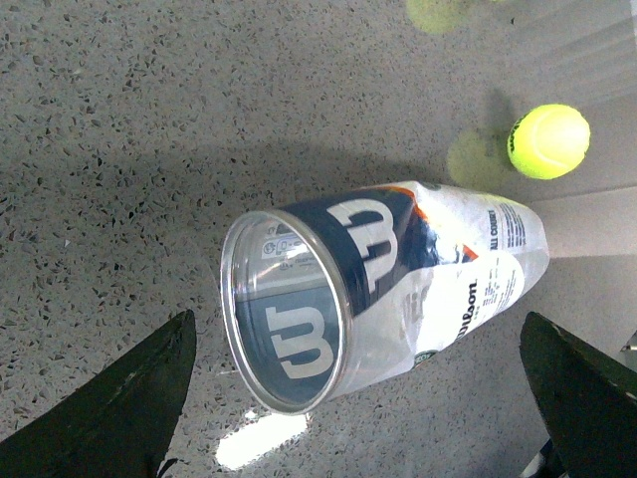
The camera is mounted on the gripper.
20 cm: is the spot at pixel (229, 235) farther than that from the camera? No.
Judge whether the spot at pixel (561, 141) lies more than 10 cm away from the camera. Yes.
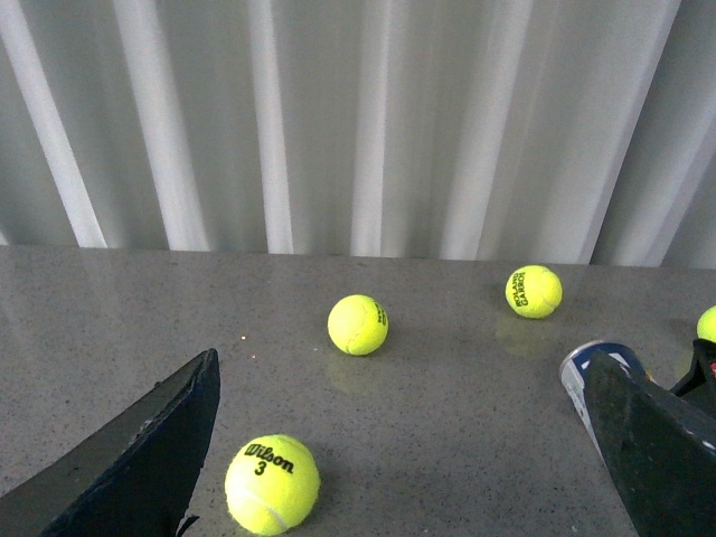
28 cm: is the spot at pixel (492, 278) farther than that from the camera? Yes.
Judge whether the spot at pixel (622, 341) lies more than 28 cm away from the camera. Yes.
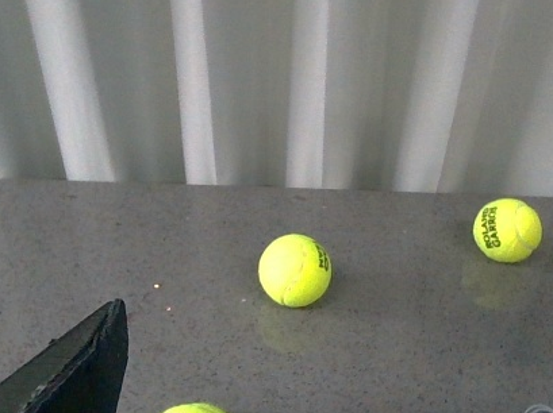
95 cm: is the spot at pixel (157, 149) farther than that from the camera? No.
Judge whether the spot at pixel (415, 397) lies more than 80 cm away from the camera. No.
